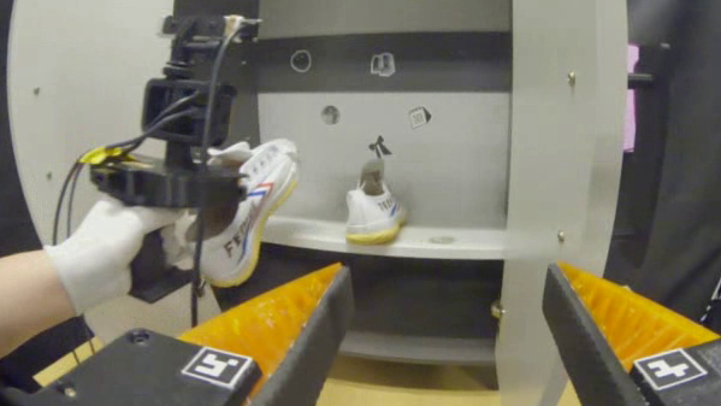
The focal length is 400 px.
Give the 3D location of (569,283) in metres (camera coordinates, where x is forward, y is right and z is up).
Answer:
(0.125, 0.074, -0.037)

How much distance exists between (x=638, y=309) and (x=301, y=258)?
33.25 inches

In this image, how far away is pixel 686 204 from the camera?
2.530ft

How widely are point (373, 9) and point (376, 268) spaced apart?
2.073 ft

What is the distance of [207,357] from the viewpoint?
0.278 feet

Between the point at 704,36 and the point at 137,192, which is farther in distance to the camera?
the point at 704,36

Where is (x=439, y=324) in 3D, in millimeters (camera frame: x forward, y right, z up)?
(680, 134, -262)

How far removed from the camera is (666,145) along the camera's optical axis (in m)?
0.74

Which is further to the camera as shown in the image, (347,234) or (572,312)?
(347,234)

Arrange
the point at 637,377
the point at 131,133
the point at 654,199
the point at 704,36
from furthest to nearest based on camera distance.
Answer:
1. the point at 654,199
2. the point at 704,36
3. the point at 131,133
4. the point at 637,377

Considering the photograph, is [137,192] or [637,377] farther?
[137,192]

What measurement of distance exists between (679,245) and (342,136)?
97.9 cm

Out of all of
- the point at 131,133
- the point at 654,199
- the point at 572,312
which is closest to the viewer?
the point at 572,312

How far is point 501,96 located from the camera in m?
0.67

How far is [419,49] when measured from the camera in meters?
0.68

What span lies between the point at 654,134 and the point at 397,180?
656mm

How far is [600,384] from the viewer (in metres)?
0.08

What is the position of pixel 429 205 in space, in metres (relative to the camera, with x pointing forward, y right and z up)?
(0.797, 0.142, -0.007)

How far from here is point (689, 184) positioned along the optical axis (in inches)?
29.50

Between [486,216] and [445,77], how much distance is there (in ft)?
1.06

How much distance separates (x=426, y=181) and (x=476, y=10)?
400 mm

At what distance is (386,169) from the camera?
789mm

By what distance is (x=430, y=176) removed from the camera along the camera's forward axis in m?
0.77
